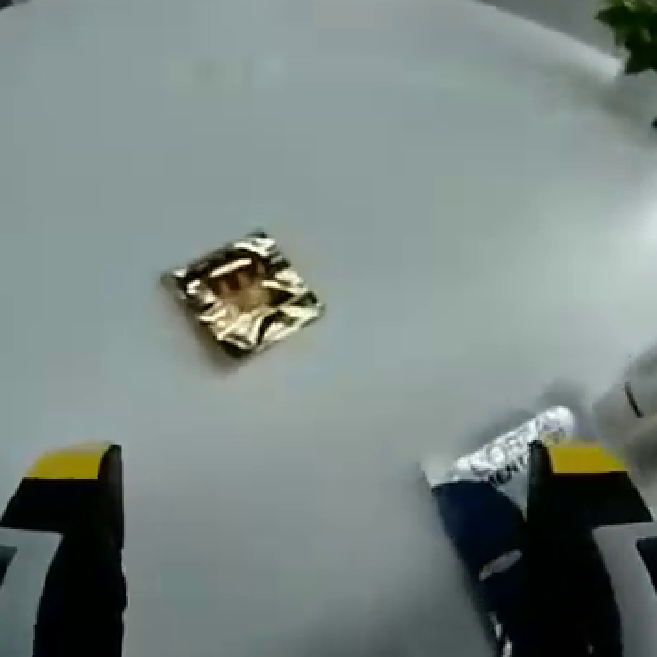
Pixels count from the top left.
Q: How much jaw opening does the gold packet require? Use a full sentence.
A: For the gold packet, the width is 2.4 in.
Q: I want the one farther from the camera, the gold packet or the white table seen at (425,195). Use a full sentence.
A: Of the two, the gold packet and the white table, the farther is the white table.
